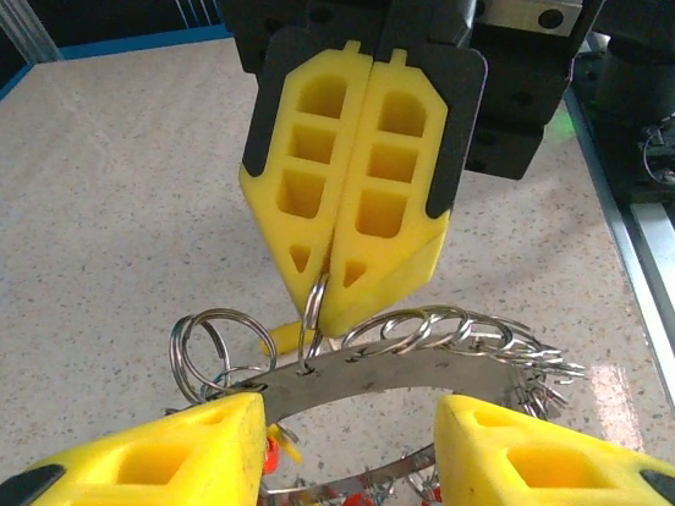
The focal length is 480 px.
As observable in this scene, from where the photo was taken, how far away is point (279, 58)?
112mm

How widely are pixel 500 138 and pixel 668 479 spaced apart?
0.361ft

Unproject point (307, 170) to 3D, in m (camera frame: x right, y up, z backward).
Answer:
(-0.007, 0.019, -0.108)

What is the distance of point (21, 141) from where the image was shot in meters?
0.57

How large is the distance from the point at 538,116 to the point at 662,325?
0.21m

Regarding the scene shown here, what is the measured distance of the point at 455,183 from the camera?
104 millimetres

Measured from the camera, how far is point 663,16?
29.3 cm

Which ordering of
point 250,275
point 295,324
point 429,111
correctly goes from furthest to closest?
point 250,275
point 295,324
point 429,111

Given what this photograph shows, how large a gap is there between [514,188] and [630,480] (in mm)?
336

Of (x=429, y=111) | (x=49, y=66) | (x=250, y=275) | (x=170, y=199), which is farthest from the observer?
(x=49, y=66)

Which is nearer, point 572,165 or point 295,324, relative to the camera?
point 295,324

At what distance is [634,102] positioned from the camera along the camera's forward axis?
14.10 inches

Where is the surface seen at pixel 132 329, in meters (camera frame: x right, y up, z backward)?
(-0.152, -0.056, -0.354)

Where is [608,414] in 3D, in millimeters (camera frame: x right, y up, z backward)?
(147, -88, -256)

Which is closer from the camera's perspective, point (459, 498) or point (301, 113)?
point (459, 498)

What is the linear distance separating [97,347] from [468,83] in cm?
33.6

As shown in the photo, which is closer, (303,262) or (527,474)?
(527,474)

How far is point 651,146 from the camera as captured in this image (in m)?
0.35

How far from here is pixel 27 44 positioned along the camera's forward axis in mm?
720

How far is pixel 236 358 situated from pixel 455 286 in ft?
0.51

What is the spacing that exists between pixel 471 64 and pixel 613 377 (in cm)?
23.5

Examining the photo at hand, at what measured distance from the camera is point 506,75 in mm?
133

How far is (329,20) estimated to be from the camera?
0.12m
